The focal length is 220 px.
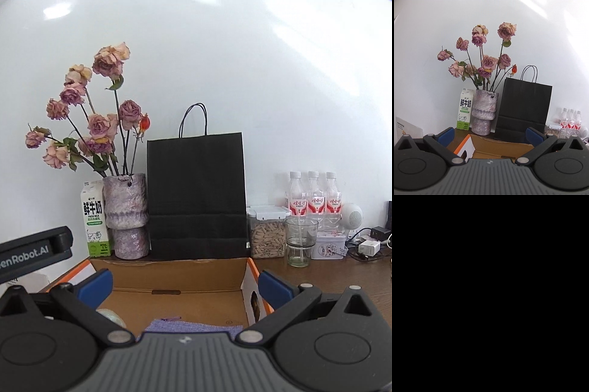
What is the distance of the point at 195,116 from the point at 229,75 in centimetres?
17.5

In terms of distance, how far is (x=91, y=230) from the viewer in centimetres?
61.9

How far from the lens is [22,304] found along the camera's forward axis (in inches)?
2.27

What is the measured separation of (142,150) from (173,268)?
392 millimetres

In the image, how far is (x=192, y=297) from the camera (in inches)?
15.41

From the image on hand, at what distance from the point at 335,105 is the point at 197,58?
45.8 centimetres

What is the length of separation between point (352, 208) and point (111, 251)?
0.751 m

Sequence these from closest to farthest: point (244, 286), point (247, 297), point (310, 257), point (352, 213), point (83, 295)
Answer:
1. point (83, 295)
2. point (247, 297)
3. point (244, 286)
4. point (310, 257)
5. point (352, 213)

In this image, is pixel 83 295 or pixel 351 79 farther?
pixel 351 79

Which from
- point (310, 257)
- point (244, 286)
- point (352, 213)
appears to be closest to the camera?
point (244, 286)

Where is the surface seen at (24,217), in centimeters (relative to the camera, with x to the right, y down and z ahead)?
(-75.4, 7.3, 77.3)

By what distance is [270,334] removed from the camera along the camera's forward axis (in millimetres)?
54

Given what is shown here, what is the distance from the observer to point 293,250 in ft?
1.653

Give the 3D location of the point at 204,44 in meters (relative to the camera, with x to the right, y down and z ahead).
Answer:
(0.033, -0.495, 0.609)

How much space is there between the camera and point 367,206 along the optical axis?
59.4 cm

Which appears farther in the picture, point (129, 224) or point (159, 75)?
point (159, 75)

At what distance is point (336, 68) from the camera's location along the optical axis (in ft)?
1.838

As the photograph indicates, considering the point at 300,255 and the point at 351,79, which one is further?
the point at 351,79

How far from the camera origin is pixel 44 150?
723 mm

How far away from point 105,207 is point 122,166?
122 mm

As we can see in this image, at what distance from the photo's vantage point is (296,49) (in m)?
0.573

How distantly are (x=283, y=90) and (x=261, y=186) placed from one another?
0.310 meters

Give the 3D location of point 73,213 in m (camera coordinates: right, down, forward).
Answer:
(-0.447, 0.055, 0.734)
